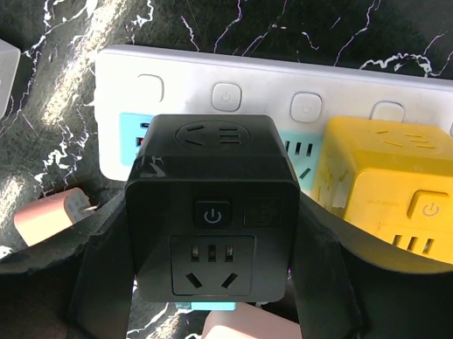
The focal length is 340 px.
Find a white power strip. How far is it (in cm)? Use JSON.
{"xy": [284, 79], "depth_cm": 17.6}
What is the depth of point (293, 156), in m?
0.19
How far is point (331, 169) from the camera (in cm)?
16.1
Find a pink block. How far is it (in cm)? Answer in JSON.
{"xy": [48, 218], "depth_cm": 22.8}
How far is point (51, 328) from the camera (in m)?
0.07
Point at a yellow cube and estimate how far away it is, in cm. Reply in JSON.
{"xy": [389, 188], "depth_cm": 12.8}
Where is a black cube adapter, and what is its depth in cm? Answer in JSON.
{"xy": [212, 188], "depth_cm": 11.0}
